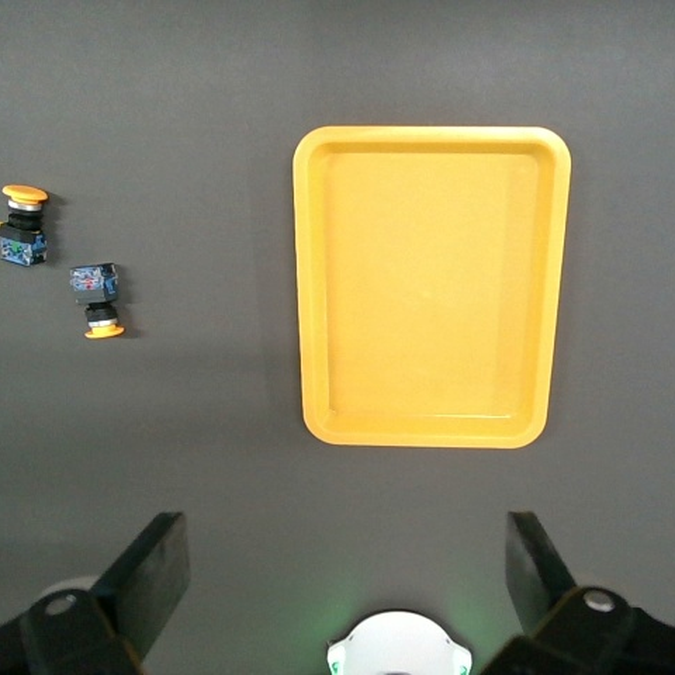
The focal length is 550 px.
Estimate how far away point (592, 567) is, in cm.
66.9
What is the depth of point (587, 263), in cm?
56.5
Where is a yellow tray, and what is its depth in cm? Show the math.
Position in the image: (432, 225)
Edge pixels: (428, 445), (432, 127)
Apparent size = sqrt((432 - 428)^2 + (445 - 127)^2) = 318 px
Real size ≈ 33.4 cm
Distance = focal length * real size / apparent size = 550 * 33.4 / 318 = 57.8 cm
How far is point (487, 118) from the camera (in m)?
0.531
